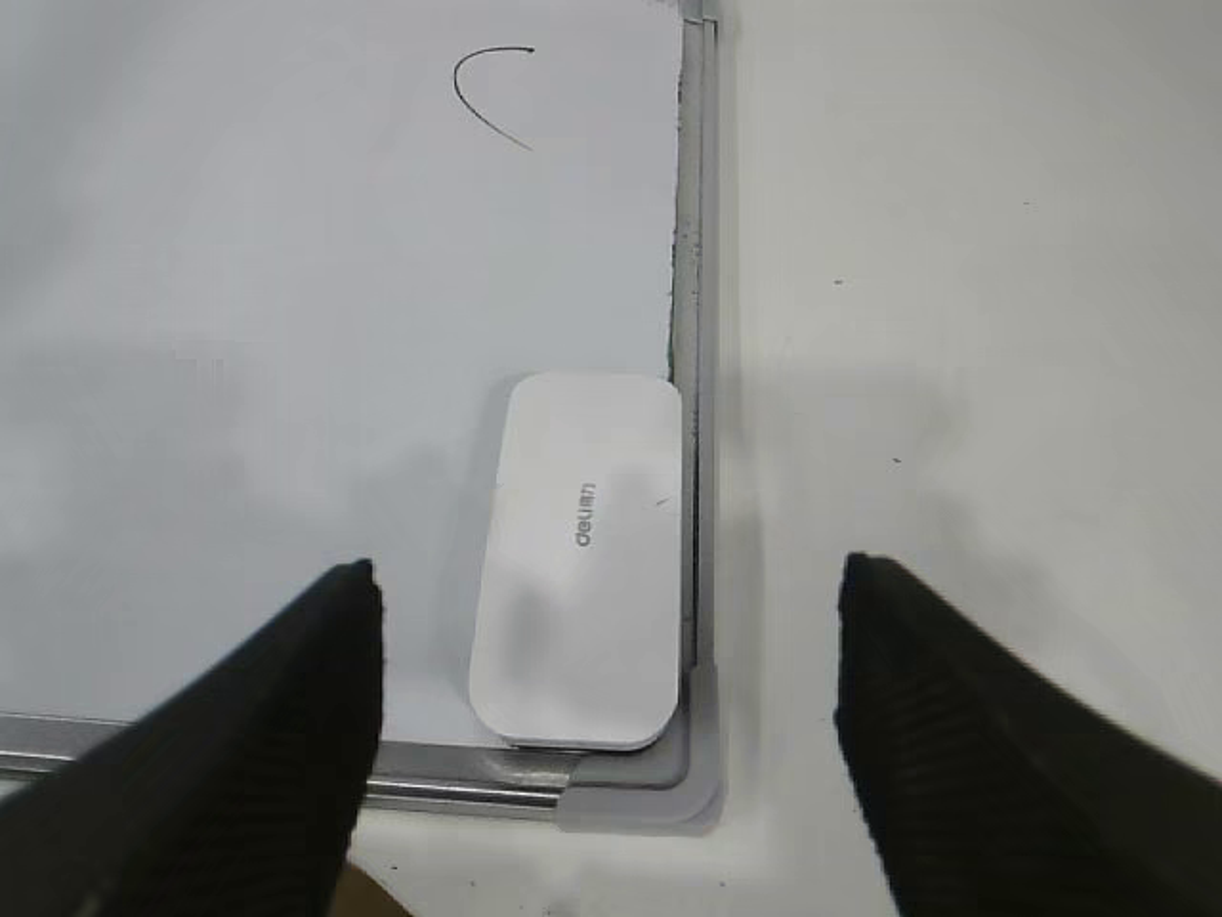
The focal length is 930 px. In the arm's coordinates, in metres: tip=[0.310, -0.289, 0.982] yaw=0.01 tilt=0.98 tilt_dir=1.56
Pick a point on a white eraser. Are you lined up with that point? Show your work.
White eraser: pixel (579, 556)
Where the gripper would land if it went straight down: (581, 838)
Offset right in the picture ≈ -0.001 m
Offset up in the picture ≈ 0.076 m
Picture right, in the arm's axes = (cos(yaw), sin(yaw)) = (cos(0.01), sin(0.01)) = (1.000, 0.010)
Picture up, in the arm's axes = (-sin(yaw), cos(yaw)) = (-0.010, 1.000)
Move = offset right × picture right + offset up × picture up = -0.001 × (1.000, 0.010) + 0.076 × (-0.010, 1.000) = (-0.002, 0.076) m
Goal = tip + move = (0.310, -0.289) + (-0.002, 0.076) = (0.308, -0.213) m
Distance to move = √((-0.002)² + 0.076²) = 0.076 m
Lined up (within 0.02 m)? 0.076 ≥ 0.02, so no
